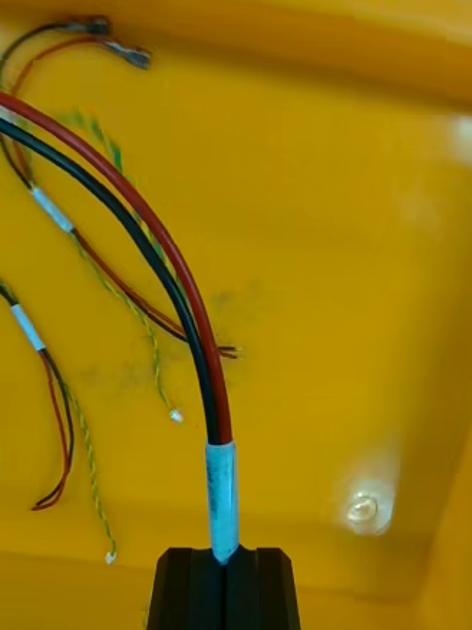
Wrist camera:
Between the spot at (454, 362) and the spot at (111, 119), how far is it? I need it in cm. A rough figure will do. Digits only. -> 20
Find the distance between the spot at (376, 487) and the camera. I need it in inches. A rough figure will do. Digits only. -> 12
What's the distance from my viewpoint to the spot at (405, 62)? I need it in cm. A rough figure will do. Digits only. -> 21
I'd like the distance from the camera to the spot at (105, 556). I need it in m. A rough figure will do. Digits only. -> 0.30
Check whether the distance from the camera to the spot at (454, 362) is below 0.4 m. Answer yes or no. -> yes
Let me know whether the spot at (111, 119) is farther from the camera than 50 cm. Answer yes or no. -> no
